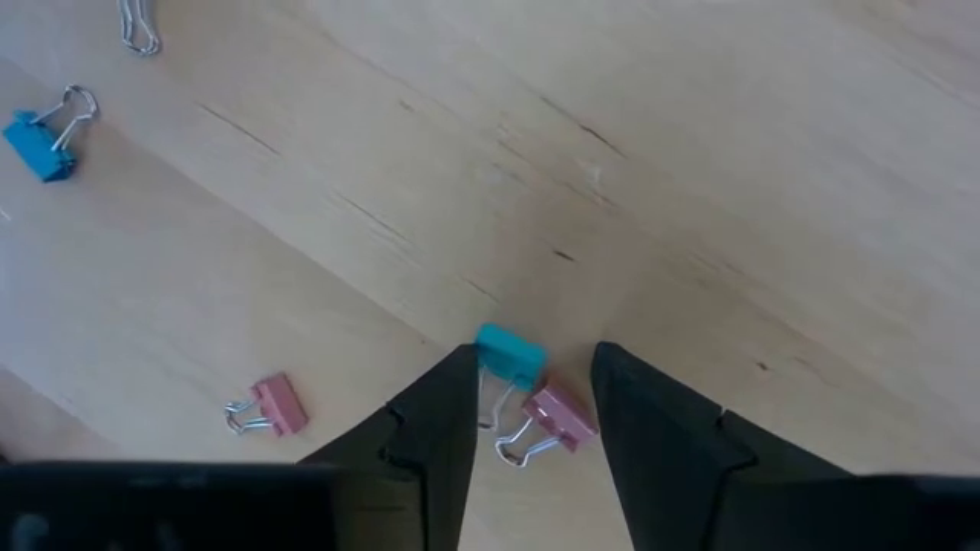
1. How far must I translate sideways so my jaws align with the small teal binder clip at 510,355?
I'd say 7 millimetres left.
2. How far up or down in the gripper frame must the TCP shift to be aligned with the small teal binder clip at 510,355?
Estimate: 9 millimetres up.
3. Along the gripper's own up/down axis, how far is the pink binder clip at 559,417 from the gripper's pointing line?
I'd say 2 millimetres down.
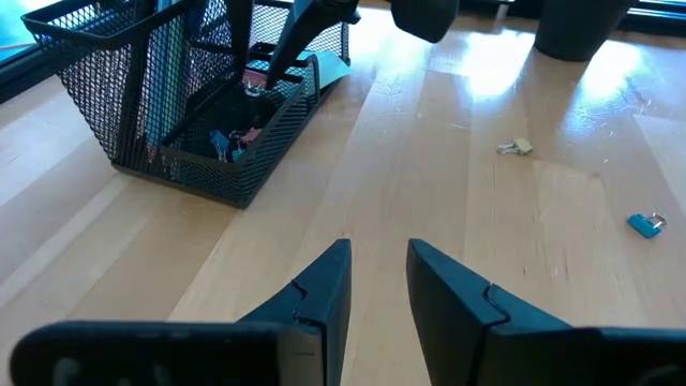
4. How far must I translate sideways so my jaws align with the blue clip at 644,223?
I'd say 176 millimetres right.
